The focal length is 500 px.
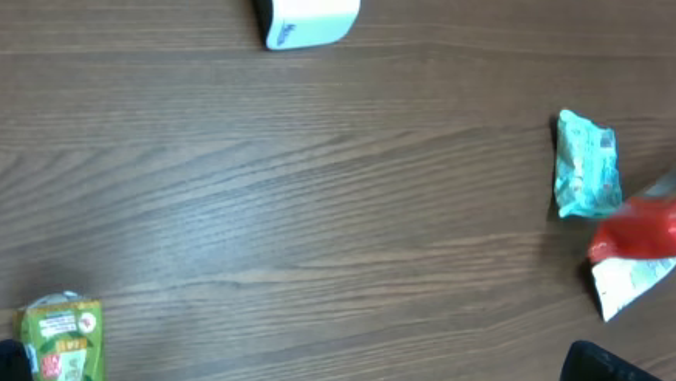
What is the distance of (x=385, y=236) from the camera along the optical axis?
0.506 metres

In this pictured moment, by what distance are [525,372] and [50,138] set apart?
1.674 feet

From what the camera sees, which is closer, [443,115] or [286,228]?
[286,228]

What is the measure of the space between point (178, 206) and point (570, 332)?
43.7 cm

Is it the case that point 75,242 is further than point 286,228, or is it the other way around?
point 286,228

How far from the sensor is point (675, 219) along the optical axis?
0.468 m

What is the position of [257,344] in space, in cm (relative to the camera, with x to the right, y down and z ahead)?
(-7.1, 13.5, 43.5)

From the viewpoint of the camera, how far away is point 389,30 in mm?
559

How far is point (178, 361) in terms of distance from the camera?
406mm

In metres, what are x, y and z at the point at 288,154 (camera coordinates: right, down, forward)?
(-0.049, -0.035, 0.483)

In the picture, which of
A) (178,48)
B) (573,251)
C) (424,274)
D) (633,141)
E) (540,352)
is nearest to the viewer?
(178,48)

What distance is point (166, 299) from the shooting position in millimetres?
412

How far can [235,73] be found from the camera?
478mm

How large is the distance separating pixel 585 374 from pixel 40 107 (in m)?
0.443

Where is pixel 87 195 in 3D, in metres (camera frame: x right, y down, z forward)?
(-0.211, 0.005, 0.403)

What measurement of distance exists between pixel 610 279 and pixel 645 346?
0.344 feet

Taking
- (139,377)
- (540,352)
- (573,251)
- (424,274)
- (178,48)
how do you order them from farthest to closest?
1. (573,251)
2. (540,352)
3. (424,274)
4. (178,48)
5. (139,377)

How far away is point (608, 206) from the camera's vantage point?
59.5 centimetres

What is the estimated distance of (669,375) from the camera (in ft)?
2.007

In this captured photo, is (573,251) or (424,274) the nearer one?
(424,274)

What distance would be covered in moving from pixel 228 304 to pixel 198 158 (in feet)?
0.436

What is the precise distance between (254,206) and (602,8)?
55.4cm

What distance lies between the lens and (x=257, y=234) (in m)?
0.455
